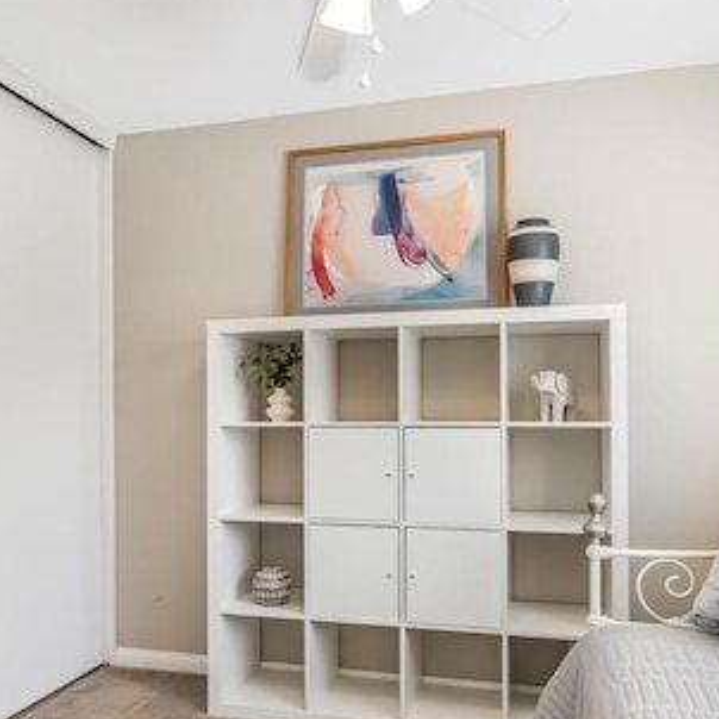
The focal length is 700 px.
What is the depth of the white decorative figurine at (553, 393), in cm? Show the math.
Edges: (550, 370), (550, 421)
Actual span ≈ 18.6 cm
Apparent span = 421 − 370 = 51 px
Distance = focal length × actual span ÷ apparent span = 700 × 18.6 ÷ 51 = 255.3 cm
